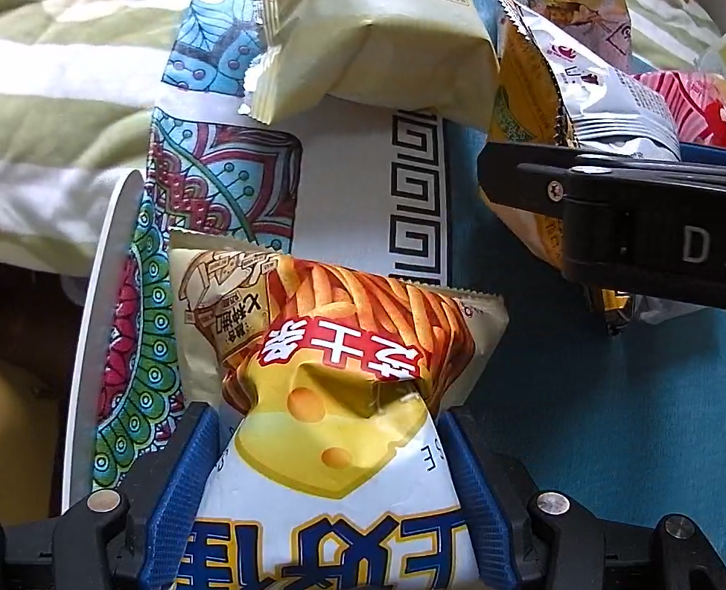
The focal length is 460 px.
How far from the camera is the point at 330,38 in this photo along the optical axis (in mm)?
130

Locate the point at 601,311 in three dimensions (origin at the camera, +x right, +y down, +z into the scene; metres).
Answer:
(0.105, 0.007, 0.183)

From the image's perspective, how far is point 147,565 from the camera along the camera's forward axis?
0.189ft

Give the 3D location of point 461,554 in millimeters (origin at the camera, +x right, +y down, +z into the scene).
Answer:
(19, 48, 75)

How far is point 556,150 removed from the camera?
3.97 inches

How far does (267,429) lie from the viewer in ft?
0.250

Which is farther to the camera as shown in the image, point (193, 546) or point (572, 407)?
point (572, 407)

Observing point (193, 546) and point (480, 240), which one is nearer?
point (193, 546)

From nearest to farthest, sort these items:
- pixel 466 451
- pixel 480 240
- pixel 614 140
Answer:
pixel 466 451
pixel 614 140
pixel 480 240

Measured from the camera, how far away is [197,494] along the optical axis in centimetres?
7.8

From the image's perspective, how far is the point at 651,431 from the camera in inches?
7.38

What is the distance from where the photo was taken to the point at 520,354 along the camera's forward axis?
0.579ft

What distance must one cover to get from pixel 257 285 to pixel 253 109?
0.071 m

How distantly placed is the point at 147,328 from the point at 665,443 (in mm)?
239

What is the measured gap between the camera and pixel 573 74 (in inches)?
4.67

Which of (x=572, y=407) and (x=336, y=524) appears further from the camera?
(x=572, y=407)

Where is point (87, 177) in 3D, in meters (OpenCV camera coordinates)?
(-0.239, -0.104, 0.341)

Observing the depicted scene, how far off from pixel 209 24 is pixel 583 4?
17.7 centimetres

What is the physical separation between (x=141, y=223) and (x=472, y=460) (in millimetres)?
117

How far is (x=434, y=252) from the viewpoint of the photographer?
177mm

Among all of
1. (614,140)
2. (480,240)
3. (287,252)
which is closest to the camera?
(614,140)

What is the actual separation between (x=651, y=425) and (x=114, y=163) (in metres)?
0.430

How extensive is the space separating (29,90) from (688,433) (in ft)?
1.882
